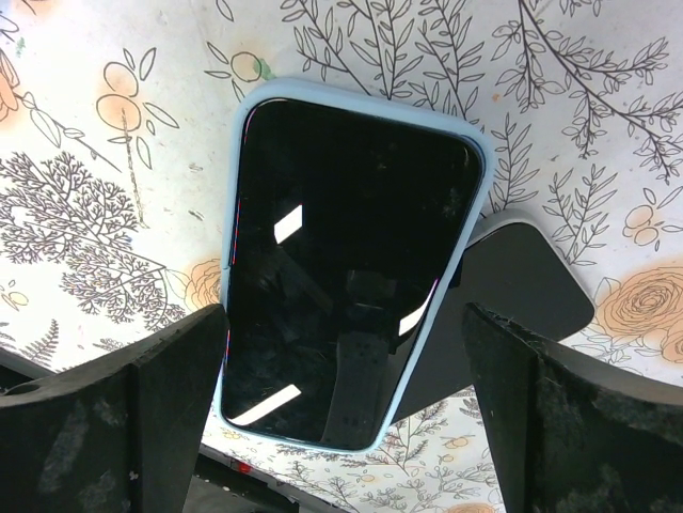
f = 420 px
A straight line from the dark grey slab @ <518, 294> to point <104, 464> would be 141 mm long.
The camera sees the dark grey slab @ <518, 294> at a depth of 160 mm.
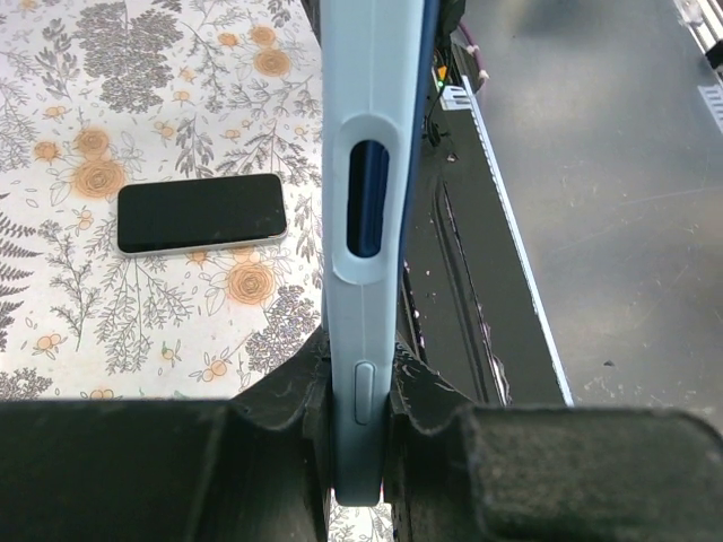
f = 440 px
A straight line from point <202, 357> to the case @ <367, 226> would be 327 mm long.
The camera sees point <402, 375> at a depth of 97 mm.
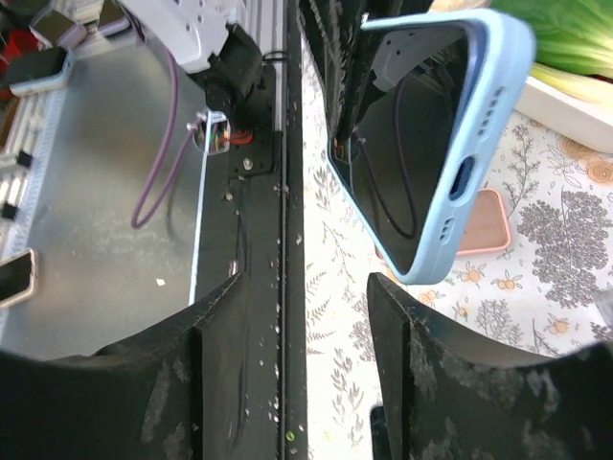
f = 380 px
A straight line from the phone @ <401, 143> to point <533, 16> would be 412 mm long.
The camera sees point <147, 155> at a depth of 621 mm.
